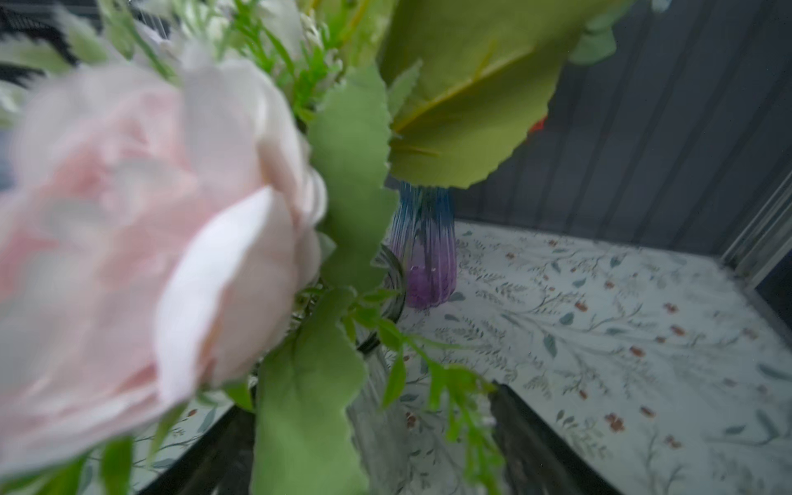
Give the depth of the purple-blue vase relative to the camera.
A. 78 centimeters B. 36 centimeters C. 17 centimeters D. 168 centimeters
B
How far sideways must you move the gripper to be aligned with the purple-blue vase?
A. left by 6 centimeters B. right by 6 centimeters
B
